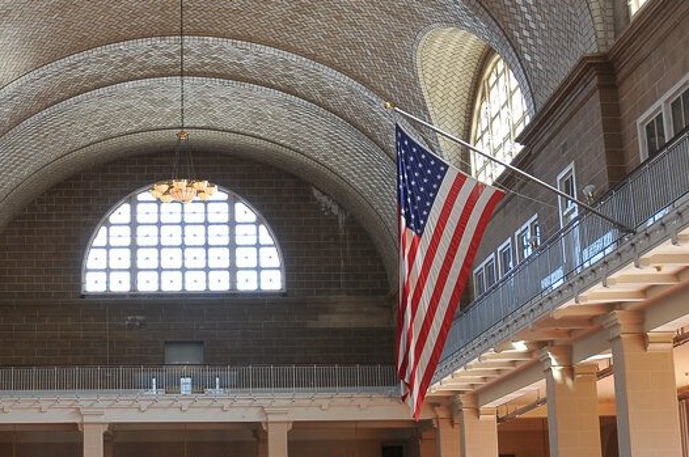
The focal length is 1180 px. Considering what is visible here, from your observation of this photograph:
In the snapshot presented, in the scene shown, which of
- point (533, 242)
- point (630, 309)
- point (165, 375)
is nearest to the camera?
point (630, 309)

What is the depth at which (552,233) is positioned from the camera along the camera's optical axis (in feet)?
78.6

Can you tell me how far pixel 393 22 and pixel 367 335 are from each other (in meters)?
14.9

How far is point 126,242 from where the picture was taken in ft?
133

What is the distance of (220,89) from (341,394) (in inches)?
393

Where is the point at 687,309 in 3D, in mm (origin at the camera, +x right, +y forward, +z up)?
(4971, 18194, -1211)

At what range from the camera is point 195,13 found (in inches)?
1222

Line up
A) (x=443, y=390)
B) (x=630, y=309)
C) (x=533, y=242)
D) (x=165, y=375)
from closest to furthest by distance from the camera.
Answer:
(x=630, y=309), (x=533, y=242), (x=443, y=390), (x=165, y=375)

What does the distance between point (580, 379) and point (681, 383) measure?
7911 millimetres

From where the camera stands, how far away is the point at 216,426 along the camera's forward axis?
35875 millimetres

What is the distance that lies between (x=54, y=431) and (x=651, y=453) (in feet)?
76.2

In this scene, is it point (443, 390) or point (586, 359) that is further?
point (443, 390)

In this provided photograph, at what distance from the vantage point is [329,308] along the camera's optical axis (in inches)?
1608

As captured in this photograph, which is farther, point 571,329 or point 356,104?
point 356,104

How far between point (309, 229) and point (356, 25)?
12.9m

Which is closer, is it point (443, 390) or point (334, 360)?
point (443, 390)

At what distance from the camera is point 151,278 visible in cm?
4031

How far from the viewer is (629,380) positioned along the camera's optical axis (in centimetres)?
1964

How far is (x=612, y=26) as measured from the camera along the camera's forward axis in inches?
841

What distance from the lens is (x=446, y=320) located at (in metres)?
16.4

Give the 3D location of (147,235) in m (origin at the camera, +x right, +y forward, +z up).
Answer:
(-6.85, 40.72, -0.22)

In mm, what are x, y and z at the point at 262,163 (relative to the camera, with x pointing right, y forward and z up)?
(-2877, 41408, 2284)

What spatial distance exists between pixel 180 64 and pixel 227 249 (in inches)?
348
